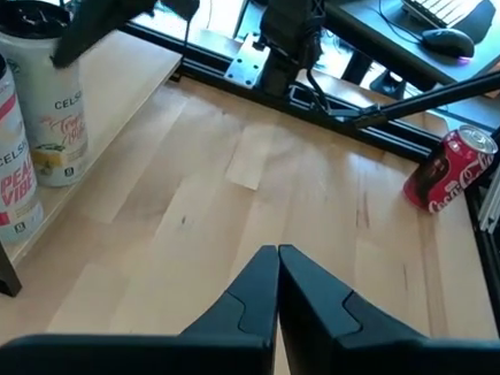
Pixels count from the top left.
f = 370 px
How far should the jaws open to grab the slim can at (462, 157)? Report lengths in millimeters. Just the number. 62
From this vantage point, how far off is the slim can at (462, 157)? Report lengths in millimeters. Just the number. 470
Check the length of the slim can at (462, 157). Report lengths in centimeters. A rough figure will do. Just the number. 13
